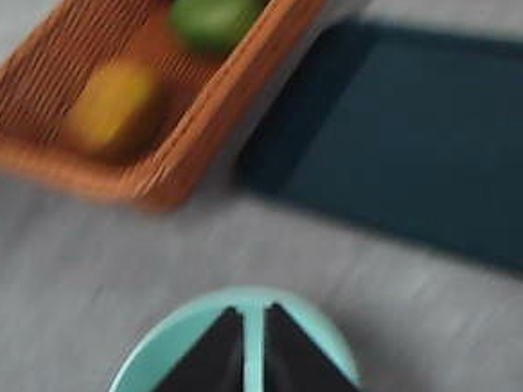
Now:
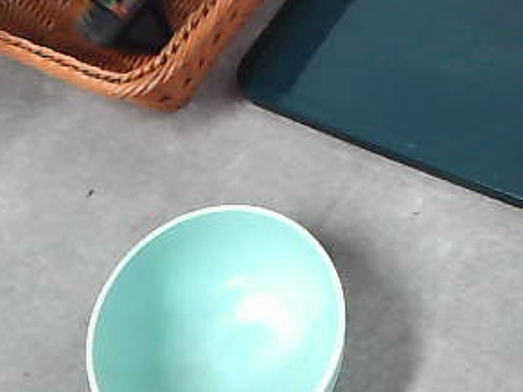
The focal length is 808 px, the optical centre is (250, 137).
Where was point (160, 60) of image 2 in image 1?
[154, 164]
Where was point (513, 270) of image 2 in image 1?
[522, 341]
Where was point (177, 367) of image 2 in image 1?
out of view
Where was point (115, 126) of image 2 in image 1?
[119, 230]
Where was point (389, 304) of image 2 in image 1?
[402, 385]
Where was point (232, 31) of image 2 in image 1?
[224, 131]
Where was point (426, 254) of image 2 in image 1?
[435, 331]
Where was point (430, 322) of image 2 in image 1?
out of view
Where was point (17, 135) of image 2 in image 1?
[22, 246]
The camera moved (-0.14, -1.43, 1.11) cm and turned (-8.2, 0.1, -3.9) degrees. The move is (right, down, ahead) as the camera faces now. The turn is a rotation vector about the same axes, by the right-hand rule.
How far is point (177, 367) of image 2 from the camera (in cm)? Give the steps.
In image 1: out of view, so can't triangulate
Depth by eye ≈ 39.7 cm
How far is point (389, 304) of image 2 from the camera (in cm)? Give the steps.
In image 1: (402, 385)
Lens distortion: small
Without the rotation = (402, 385) rotated by (8.2, -0.1, 3.9) degrees = (383, 272)
Disparity in y = 272 - 304 = -32 px
Pixels from centre = 272 - 137 = 135 px
Depth = (focal length * move down - pixels from centre * move ahead) / disparity = (808 * (-1.43) - 135 * 1.11) / (-32) = (-1155.44 - 149.85) / (-32) = -1305.29 / (-32) = 40.8 cm
